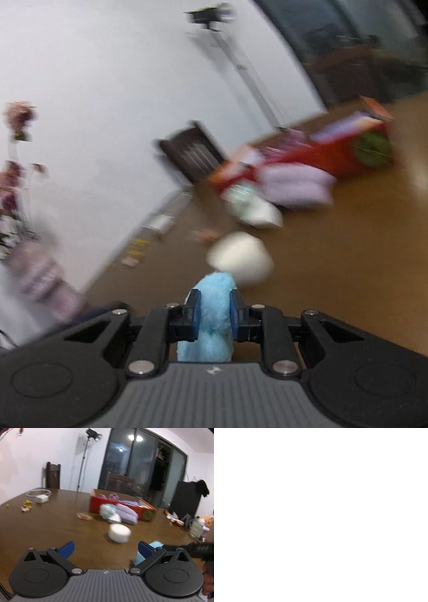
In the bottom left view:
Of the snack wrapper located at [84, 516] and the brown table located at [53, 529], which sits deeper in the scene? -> snack wrapper
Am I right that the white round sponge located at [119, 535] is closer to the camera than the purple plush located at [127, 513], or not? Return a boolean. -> True
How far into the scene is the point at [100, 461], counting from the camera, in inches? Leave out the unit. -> 71.0
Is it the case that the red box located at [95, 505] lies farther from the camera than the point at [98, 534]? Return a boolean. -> True
